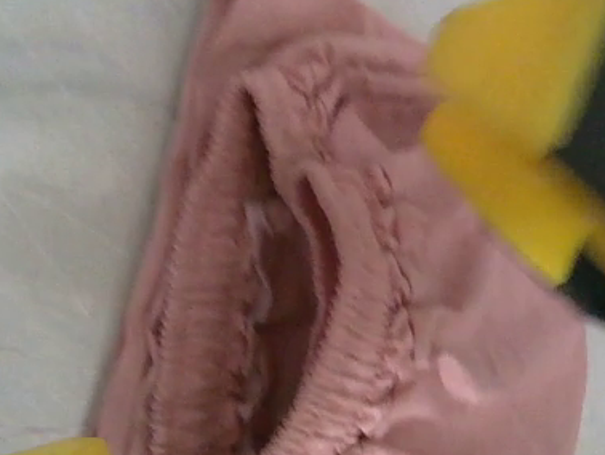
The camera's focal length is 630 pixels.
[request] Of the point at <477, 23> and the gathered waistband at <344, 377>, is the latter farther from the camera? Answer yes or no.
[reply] yes
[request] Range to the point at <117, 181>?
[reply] 9 inches
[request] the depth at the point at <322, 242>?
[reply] 9 inches
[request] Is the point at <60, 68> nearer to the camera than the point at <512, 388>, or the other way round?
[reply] the point at <60, 68>
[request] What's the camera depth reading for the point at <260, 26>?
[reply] 10 inches
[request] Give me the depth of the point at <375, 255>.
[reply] 8 inches
